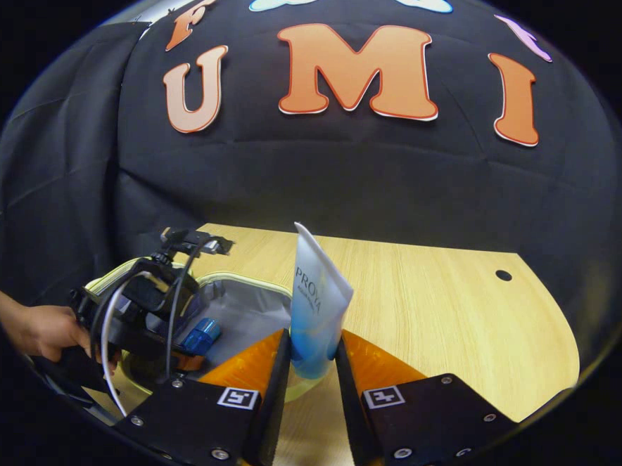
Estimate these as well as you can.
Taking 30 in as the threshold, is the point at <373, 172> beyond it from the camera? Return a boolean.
False
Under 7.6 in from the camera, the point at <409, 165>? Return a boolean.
False
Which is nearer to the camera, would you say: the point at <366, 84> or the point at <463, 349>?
the point at <463, 349>
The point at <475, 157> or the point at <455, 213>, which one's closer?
The point at <475, 157>, it seems.
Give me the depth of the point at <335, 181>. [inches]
Depth: 20.9 in.
